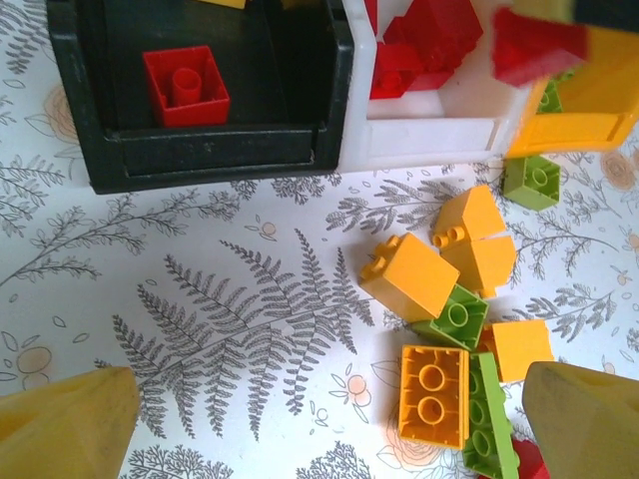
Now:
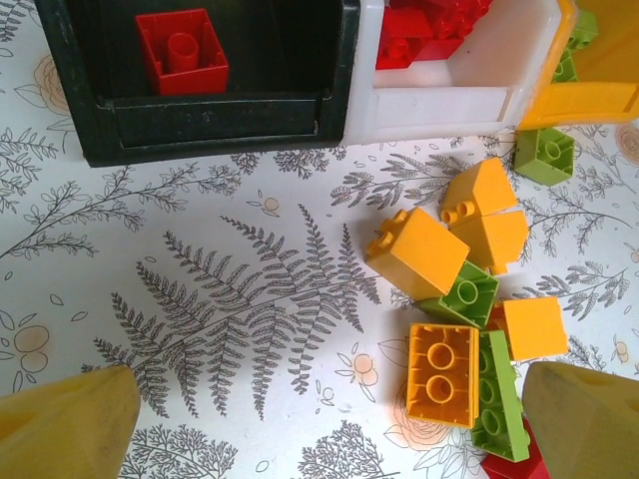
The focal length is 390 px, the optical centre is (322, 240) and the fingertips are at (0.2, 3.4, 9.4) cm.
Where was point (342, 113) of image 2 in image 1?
[337, 143]
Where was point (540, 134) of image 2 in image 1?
[527, 161]
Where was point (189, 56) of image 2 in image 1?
[192, 90]
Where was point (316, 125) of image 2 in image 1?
[312, 154]
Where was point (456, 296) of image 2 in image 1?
[447, 319]
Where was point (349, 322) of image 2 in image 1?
[343, 344]
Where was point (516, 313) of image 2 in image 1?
[505, 336]
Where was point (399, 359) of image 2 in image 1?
[391, 380]
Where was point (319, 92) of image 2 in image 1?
[315, 124]
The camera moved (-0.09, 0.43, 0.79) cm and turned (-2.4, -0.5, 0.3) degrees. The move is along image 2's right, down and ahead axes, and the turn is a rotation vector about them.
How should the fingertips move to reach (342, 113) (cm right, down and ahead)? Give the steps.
In image 1: (337, 143)
Lens distortion: small, but there's too little parallax to triangulate reliably
Depth ≈ 19.4 cm
Right of the camera = (x − centre x) × depth / focal length = (342 − 322) × 19.4 / 390 = 1.0 cm
Down from the camera = (y − centre y) × depth / focal length = (113 − 240) × 19.4 / 390 = -6.3 cm
Offset = (right, down, depth) − fingertips = (1.0, -6.3, 19.4) − (0.2, 3.4, 9.4) = (0.8, -9.7, 10.0) cm
Would closing now pinch that exact spot? no
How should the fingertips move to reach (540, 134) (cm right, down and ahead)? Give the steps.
In image 1: (527, 161)
Lens distortion: small
With the camera's turn undone = (527, 161) rotated by (2.4, 0.5, -0.3) degrees = (533, 142)
Parallax in y = 142 − 134 = 8 px, too small to triangulate
Depth ≈ 26.7 cm
Right of the camera ≈ 15.1 cm
Down from the camera ≈ -7.3 cm
Offset = (right, down, depth) − fingertips = (15.1, -7.3, 26.7) − (0.2, 3.4, 9.4) = (14.9, -10.7, 17.3) cm
Would closing now pinch that exact spot? no
